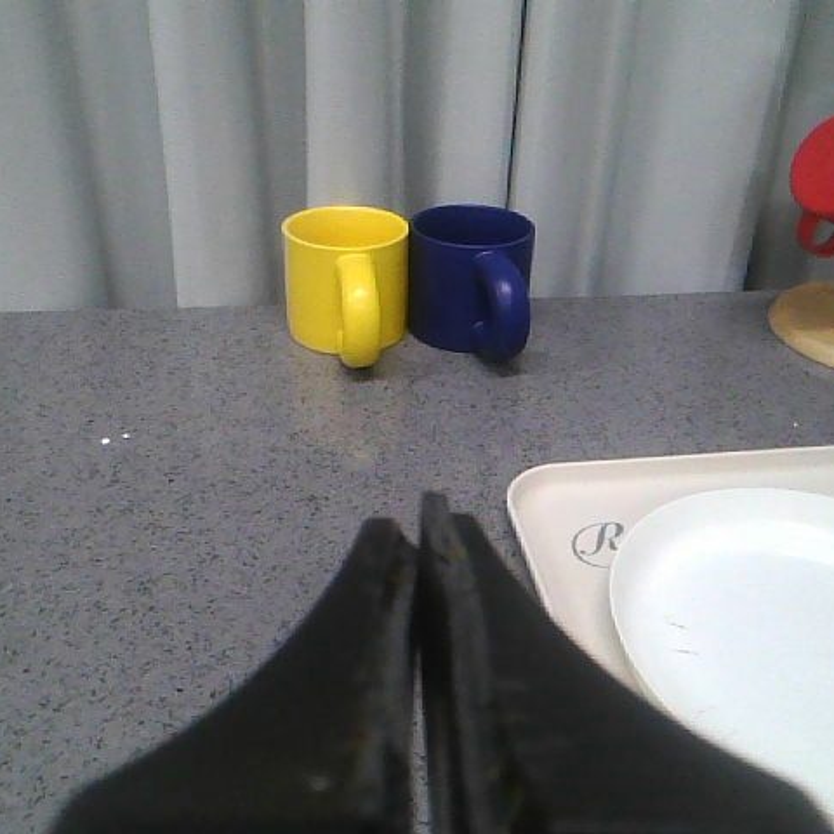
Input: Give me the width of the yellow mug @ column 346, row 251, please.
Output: 3 inches
